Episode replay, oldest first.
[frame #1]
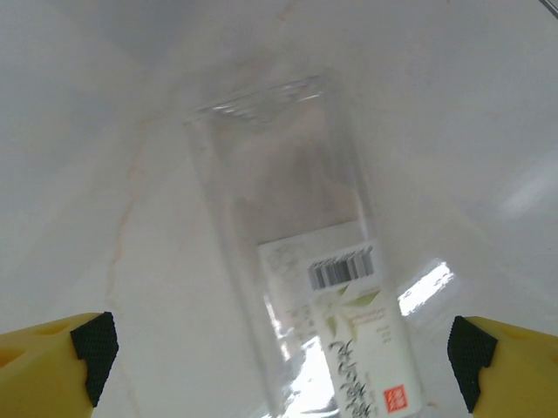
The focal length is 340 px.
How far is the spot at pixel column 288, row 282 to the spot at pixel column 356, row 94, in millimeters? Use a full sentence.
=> The distance separating the spot at pixel column 288, row 282 and the spot at pixel column 356, row 94 is roughly 105 millimeters.
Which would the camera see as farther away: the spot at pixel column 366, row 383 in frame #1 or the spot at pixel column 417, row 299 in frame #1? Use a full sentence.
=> Of the two, the spot at pixel column 366, row 383 in frame #1 and the spot at pixel column 417, row 299 in frame #1, the farther is the spot at pixel column 417, row 299 in frame #1.
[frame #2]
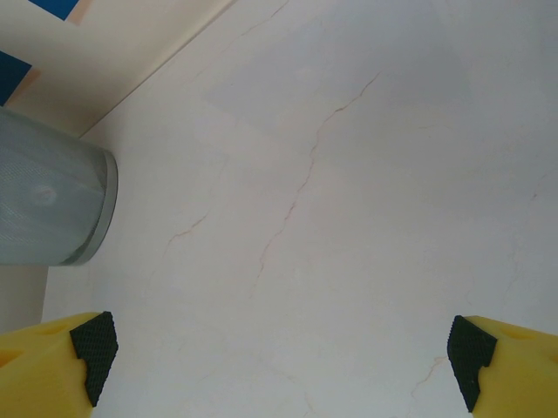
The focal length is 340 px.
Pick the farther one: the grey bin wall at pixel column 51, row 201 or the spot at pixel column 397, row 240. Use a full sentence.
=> Of the grey bin wall at pixel column 51, row 201 and the spot at pixel column 397, row 240, the one sitting further away is the grey bin wall at pixel column 51, row 201.
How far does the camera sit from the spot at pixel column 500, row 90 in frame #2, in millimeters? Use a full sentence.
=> The depth of the spot at pixel column 500, row 90 in frame #2 is 225 millimeters.
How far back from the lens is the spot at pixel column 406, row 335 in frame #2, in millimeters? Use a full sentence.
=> The distance between the lens and the spot at pixel column 406, row 335 in frame #2 is 230 millimeters.
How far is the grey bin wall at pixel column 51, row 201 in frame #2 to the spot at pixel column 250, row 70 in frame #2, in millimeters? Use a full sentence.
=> The distance separating the grey bin wall at pixel column 51, row 201 in frame #2 and the spot at pixel column 250, row 70 in frame #2 is roughly 328 millimeters.
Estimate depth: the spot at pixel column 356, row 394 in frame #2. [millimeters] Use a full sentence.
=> The distance from the camera to the spot at pixel column 356, row 394 in frame #2 is 242 millimeters.
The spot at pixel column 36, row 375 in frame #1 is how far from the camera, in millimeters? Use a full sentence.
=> The spot at pixel column 36, row 375 in frame #1 sits 67 millimeters from the camera.
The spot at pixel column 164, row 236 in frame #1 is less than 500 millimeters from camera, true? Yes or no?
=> Yes.
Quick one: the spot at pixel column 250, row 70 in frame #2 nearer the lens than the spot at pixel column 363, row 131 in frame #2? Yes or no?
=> No.
